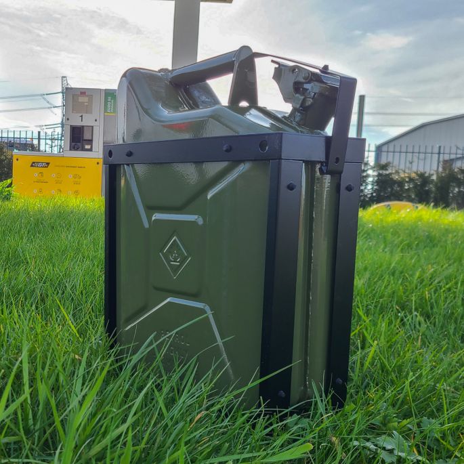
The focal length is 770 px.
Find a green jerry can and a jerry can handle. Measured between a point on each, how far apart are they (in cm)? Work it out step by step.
Green jerry can: pixel (236, 223), depth ≈ 97.3 cm
Jerry can handle: pixel (223, 68), depth ≈ 109.3 cm
Gap across the image ≈ 22.2 cm
Depth gap = 109.3 - 97.3 = 12.0 cm
Distance = √(gap across the image² + depth gap²) = √(22.2² + 12.0²) = 25.2 cm
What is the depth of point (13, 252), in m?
1.632
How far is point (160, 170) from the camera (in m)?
1.067
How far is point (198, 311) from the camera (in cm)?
102.5
